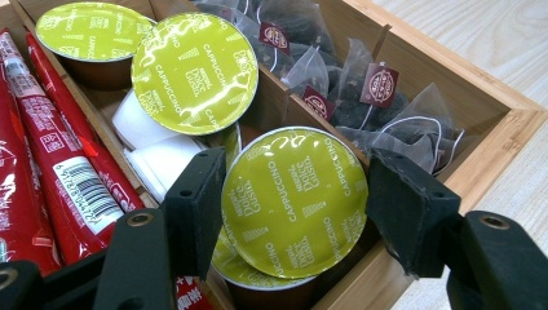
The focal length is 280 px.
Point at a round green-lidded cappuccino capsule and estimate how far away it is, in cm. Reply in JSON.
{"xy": [294, 202], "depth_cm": 8.8}
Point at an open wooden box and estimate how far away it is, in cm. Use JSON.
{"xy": [511, 116], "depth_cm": 11.7}
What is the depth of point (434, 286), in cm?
15.2
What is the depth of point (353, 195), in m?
0.090
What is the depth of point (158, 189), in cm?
11.6
